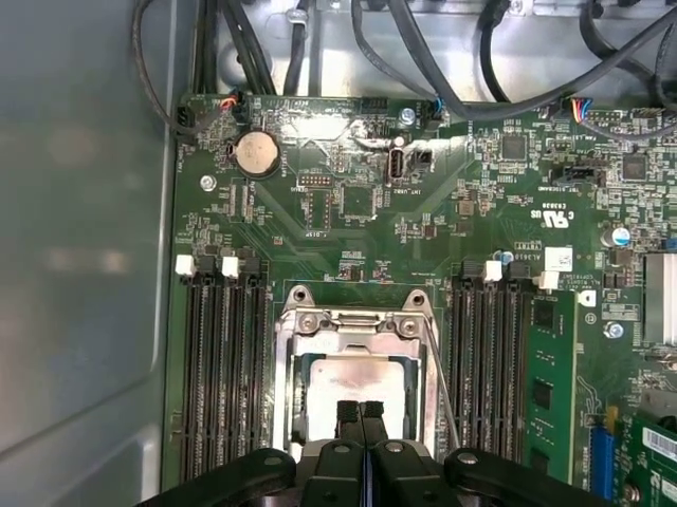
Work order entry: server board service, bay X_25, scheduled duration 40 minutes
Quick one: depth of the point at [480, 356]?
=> about 194 millimeters
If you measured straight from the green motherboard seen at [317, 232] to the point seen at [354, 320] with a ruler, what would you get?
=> about 45 millimeters
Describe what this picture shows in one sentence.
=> A black gripper reaches over a green computer motherboard with a metal-framed processor socket, black memory slots on both sides, a round coin battery and cables running along the top.
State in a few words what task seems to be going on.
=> Working on a computer's processor socket
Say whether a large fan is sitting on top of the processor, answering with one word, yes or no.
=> No
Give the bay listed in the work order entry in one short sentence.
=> The bay listed is X_25.
